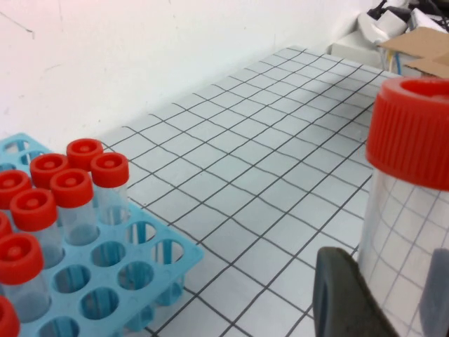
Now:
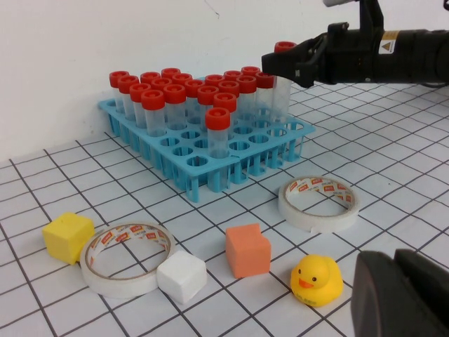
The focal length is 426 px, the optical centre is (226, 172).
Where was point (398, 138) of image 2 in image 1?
[322, 223]
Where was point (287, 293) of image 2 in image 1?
out of view
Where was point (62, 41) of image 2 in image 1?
out of view
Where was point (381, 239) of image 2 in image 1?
out of view
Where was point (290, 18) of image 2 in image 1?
[157, 30]
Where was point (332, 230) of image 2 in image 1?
out of view
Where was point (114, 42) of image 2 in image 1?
out of view
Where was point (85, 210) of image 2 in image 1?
out of view
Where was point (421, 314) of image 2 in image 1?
on the gripper
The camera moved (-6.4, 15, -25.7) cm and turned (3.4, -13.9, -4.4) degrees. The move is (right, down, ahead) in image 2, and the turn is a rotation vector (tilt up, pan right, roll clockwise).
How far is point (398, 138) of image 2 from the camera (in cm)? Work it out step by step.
Same point in image 1: (322, 223)
Lens distortion: small
With the camera's turn undone = (322, 223) rotated by (-3.4, 13.9, 4.4) degrees = (435, 267)
Shift in y = 267 - 138 = 129 px
Pixels from centre = 267 - 172 = 95 px
Depth = (focal length * move down - pixels from centre * move ahead) / shift = (426 * 15 - 95 * (-25.7)) / 129 = (6390 - (-2441.5)) / 129 = 8831.5 / 129 = 68.5 cm
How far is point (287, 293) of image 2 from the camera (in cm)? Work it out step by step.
Same point in image 1: out of view, so can't triangulate
Depth ~ 40.2 cm
